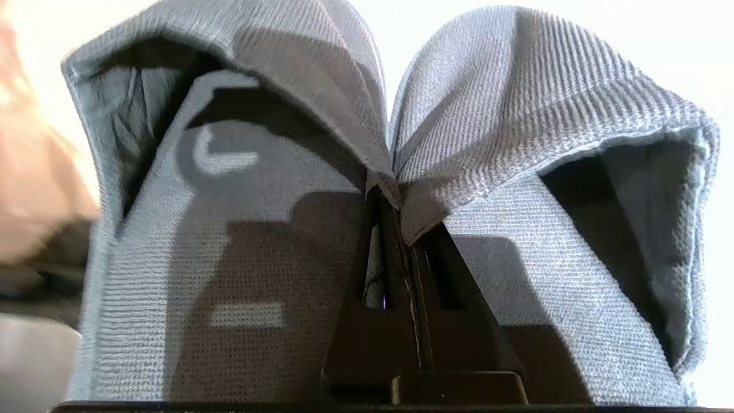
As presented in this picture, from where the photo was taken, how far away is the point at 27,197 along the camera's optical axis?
48.7 cm

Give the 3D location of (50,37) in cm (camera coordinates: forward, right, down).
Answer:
(44.3, -38.3, -20.3)

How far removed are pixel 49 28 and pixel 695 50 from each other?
2.549ft

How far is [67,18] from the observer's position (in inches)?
17.25

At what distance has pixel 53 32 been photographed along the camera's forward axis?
1.450 ft

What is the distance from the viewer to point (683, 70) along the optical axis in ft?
1.481

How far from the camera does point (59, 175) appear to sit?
1.578 ft

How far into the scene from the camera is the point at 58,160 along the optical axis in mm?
477

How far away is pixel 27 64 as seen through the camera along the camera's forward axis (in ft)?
1.477

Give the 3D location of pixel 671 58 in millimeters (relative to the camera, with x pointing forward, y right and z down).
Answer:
(448, 368, -180)

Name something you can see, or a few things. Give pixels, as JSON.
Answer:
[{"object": "slippers", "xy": [367, 172]}]

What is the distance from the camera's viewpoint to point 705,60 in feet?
1.473
